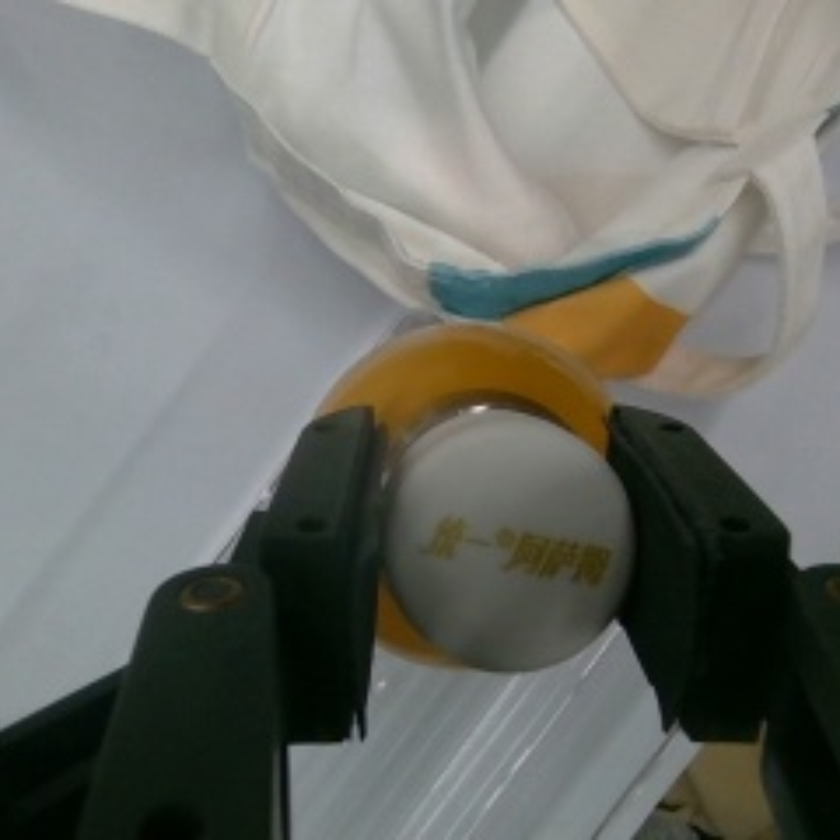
[INFO] the white cap at column 509, row 544 width across: 3 centimeters
